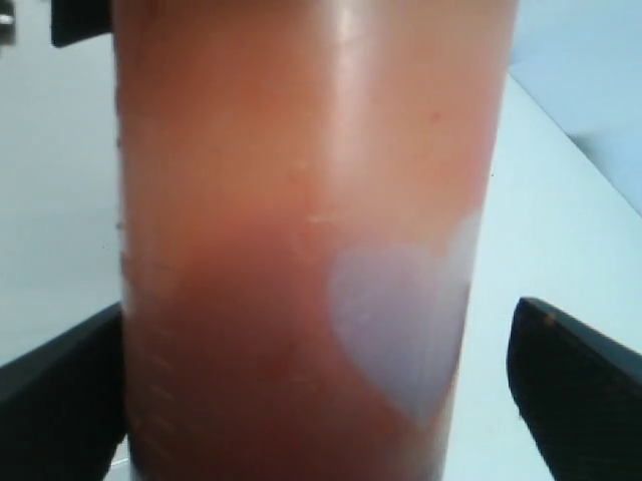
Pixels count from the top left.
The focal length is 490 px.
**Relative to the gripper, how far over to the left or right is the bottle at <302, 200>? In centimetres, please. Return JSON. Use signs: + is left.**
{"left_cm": 0.4}

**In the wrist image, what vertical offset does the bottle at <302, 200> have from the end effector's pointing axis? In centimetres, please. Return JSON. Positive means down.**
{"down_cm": -5.2}

